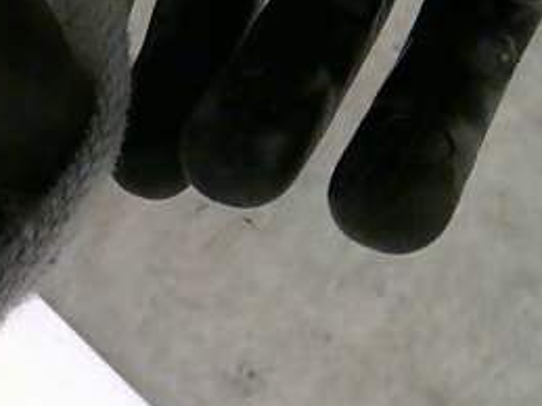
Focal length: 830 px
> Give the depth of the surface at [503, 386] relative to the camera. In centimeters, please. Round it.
59 centimeters
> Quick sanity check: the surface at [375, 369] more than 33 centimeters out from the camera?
yes
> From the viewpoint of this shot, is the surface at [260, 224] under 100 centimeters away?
yes
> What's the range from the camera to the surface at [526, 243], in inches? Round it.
23 inches
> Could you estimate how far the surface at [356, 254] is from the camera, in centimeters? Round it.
61 centimeters
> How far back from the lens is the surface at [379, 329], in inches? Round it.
24 inches
